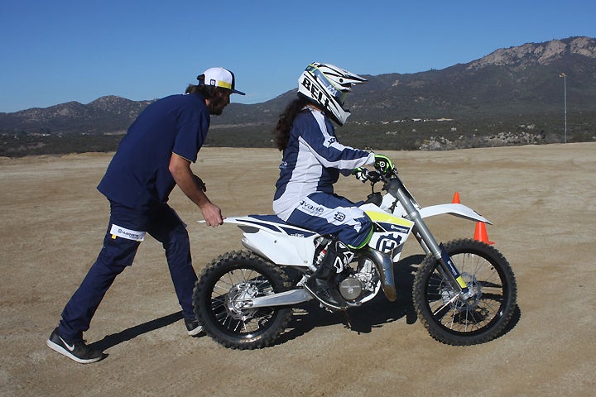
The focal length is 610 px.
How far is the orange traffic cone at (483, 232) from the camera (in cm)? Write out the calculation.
Edges: (483, 222), (483, 242)
Real size ~ 25.7 cm
Size in the image = 242 - 222 = 20 px
Depth = focal length * real size / size in the image = 610 * 25.7 / 20 = 783.9 cm
